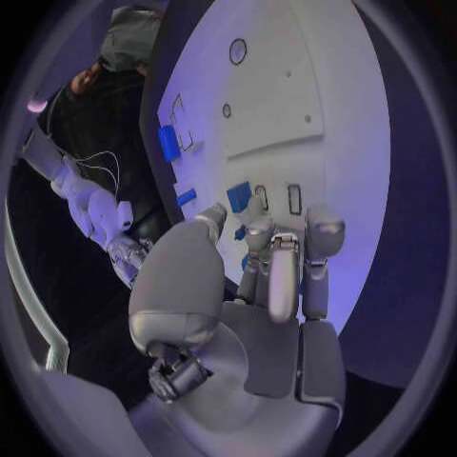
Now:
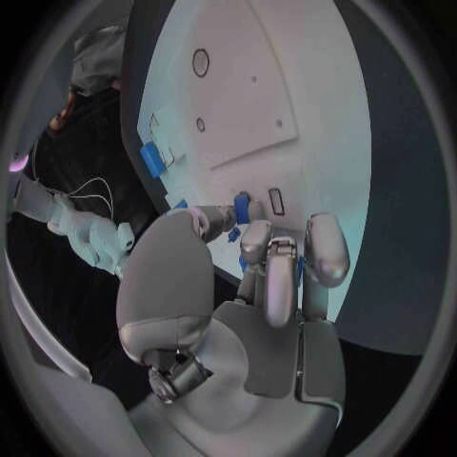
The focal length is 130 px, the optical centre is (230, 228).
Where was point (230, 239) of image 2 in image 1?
[237, 236]
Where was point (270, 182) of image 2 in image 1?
[291, 178]
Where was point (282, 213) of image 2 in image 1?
[298, 213]
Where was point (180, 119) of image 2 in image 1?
[206, 103]
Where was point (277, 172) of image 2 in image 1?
[299, 169]
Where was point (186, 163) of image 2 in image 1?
[203, 149]
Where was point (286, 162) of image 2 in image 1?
[308, 159]
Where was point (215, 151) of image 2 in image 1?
[238, 139]
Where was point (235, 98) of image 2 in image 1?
[267, 89]
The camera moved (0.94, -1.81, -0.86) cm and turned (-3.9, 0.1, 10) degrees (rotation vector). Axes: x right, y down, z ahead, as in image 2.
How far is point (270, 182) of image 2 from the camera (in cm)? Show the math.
Match in image 1: (291, 178)
Lens distortion: too large to triangulate
Depth by eye: about 11.0 cm
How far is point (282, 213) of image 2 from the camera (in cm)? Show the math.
Match in image 1: (298, 213)
Lens distortion: too large to triangulate
Depth by eye: about 11.8 cm
